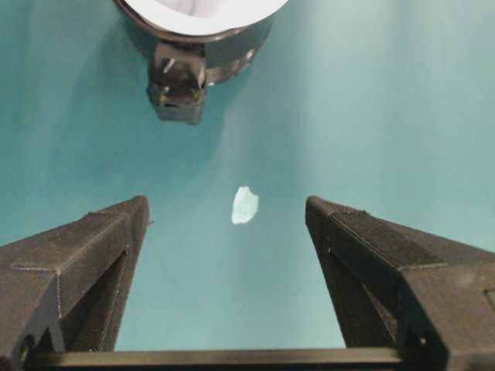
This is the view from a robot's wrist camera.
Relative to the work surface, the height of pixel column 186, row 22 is 7.2 cm.
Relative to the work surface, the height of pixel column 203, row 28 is 7.0 cm.
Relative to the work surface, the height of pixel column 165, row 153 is 0.0 cm.
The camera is 24.4 cm above the work surface.
